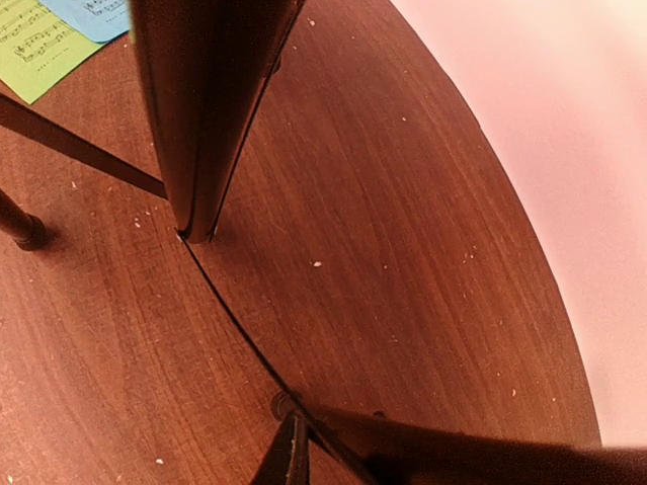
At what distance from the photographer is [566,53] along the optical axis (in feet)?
0.910

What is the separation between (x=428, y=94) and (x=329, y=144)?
169 mm

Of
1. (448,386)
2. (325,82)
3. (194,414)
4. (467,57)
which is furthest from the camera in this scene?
(467,57)

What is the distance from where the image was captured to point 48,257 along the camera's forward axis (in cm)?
14.5

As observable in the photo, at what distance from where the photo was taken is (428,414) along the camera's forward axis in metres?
0.219

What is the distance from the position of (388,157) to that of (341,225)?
0.084m

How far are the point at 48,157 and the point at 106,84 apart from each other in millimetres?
67

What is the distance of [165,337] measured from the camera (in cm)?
16.4

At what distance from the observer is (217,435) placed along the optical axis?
0.520 ft

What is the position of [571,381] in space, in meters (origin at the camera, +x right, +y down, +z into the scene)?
(0.302, 0.170, 0.320)

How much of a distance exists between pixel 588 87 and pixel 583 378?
0.359 metres

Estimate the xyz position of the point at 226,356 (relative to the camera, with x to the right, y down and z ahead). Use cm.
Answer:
(-5.3, 6.2, 17.6)

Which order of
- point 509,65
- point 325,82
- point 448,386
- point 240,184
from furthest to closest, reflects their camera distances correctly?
point 509,65, point 325,82, point 448,386, point 240,184

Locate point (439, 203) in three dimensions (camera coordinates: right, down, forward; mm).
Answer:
(103, -35, 292)

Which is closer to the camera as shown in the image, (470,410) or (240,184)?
(240,184)

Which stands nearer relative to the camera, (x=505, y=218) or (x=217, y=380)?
(x=217, y=380)

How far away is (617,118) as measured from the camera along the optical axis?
0.260m

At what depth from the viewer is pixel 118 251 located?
0.166m

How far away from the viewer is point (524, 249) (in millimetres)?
338

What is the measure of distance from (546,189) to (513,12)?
0.222 m

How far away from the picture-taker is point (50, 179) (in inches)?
6.13

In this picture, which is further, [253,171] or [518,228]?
[518,228]

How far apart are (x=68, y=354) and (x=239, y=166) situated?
154 millimetres
